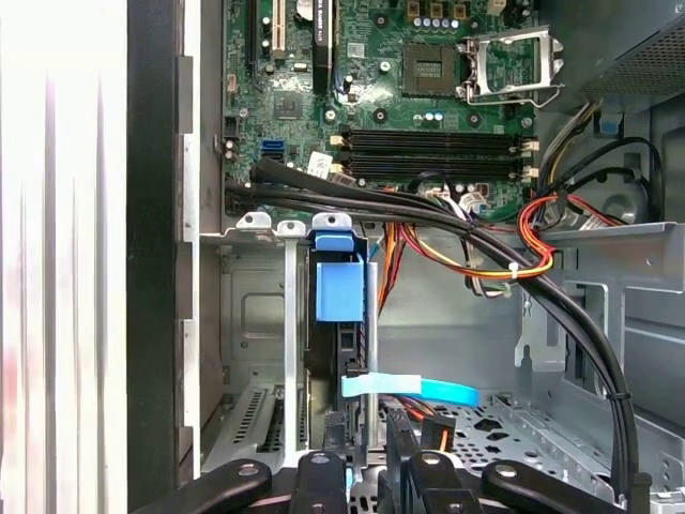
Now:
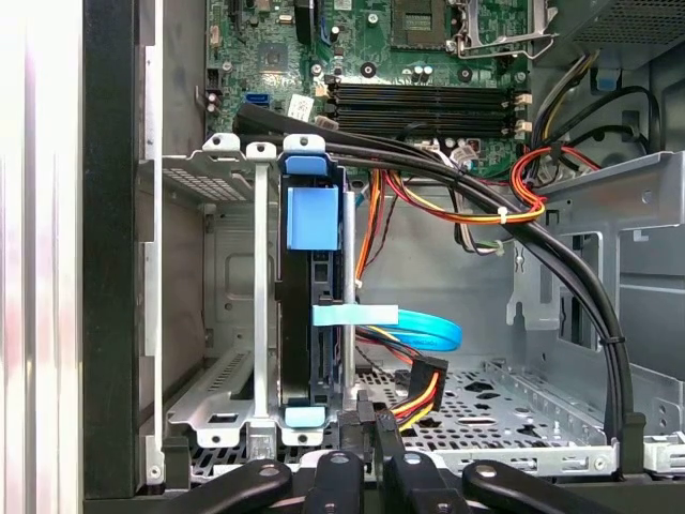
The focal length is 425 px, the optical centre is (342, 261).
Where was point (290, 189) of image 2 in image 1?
[319, 264]
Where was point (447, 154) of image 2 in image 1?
[457, 200]
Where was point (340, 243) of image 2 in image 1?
[365, 313]
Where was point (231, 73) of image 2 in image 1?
[248, 119]
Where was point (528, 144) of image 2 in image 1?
[534, 188]
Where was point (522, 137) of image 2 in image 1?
[529, 181]
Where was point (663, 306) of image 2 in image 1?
[664, 353]
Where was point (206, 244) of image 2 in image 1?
[222, 285]
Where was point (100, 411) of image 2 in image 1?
[143, 481]
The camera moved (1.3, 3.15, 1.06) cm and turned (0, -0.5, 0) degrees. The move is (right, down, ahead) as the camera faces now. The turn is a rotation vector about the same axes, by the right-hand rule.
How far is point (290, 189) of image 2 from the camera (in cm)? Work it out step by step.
Same point in image 1: (319, 264)
Lens distortion: small
With the camera's turn undone = (319, 264) rotated by (0, 0.5, 0) degrees = (323, 264)
Parallax in y = 264 − 189 = 75 px
Pixels from centre = 264 − 261 = 3 px
Depth = (focal length × move down − pixels from centre × move ahead) ÷ parallax = (425 × 3.15 − 3 × 1.06) ÷ 75 = (1338.75 − 3.18) ÷ 75 = 1335.57 ÷ 75 = 17.8 cm
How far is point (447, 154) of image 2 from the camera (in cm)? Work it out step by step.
Same point in image 1: (457, 200)
Lens distortion: small
With the camera's turn undone = (457, 200) rotated by (0, 0.5, 0) degrees = (461, 200)
Parallax in y = 200 − 154 = 46 px
Pixels from centre = 200 − 261 = -61 px
Depth = (focal length × move down − pixels from centre × move ahead) ÷ parallax = (425 × 3.15 − (-61) × 1.06) ÷ 46 = (1338.75 − (-64.66)) ÷ 46 = 1403.41 ÷ 46 = 30.5 cm
